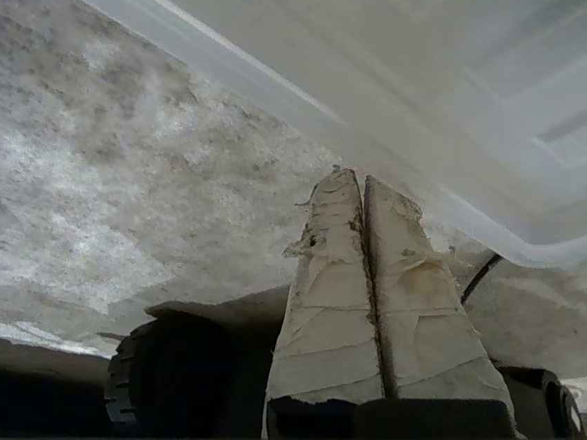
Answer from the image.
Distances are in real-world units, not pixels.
The distance separating point (21, 216) and point (309, 13) is roughly 28.5 centimeters.
The camera is separated from point (120, 334) by 63.0 centimeters.
Looking through the camera, point (574, 81) is about 18.6 centimeters away.
As far as I can tell, point (222, 114) is 24.2 centimeters from the camera.
